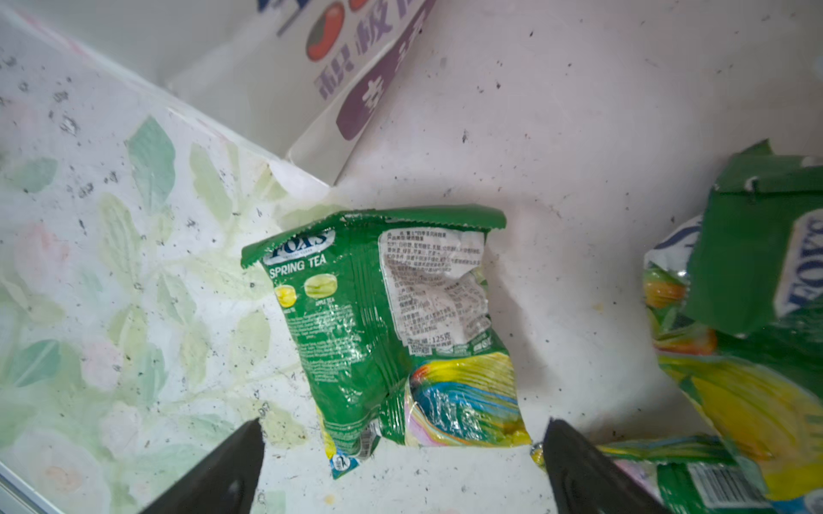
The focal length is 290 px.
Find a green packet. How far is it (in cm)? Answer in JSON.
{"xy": [378, 312], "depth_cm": 13.6}
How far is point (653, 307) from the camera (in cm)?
14.0
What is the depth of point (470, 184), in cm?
17.1
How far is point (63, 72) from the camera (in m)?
0.174
